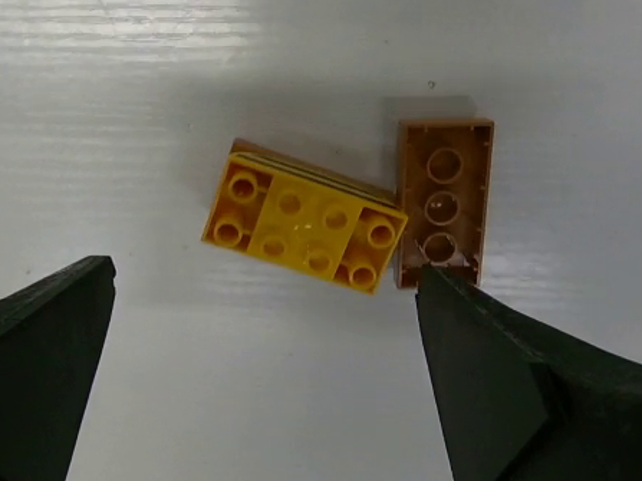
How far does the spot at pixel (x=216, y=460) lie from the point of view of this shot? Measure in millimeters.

About 259 mm.

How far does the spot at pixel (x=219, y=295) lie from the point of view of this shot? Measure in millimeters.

About 227 mm.

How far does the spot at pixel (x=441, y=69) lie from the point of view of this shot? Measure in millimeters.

About 199 mm.

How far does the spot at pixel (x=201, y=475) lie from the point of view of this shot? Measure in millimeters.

About 262 mm.

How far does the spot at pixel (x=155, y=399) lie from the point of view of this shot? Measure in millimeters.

About 244 mm.

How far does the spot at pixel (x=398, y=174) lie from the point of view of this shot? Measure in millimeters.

About 208 mm.

